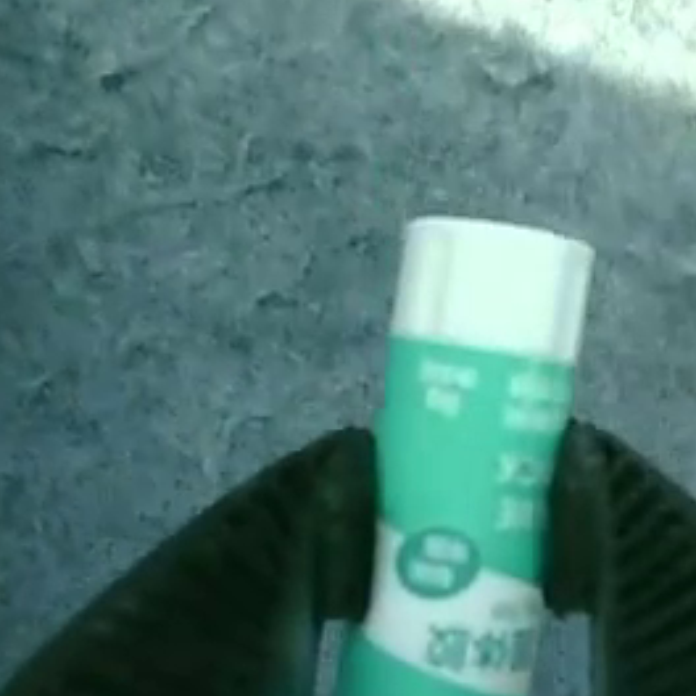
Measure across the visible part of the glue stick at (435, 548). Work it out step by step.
Actual span ≈ 1.8 cm
Edges: (375, 540), (542, 563)
Apparent span = √((542 - 375)² + (563 - 540)²) = 169 px
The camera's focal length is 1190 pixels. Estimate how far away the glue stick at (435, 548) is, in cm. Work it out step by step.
Depth = focal length · actual span / apparent span = 1190 · 1.8 / 169 = 12.7 cm
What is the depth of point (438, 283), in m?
0.122
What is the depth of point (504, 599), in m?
0.121
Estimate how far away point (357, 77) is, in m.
0.236
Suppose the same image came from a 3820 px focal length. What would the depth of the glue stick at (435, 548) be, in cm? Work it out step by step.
Depth = focal length · actual span / apparent span = 3820 · 1.8 / 169 = 40.7 cm
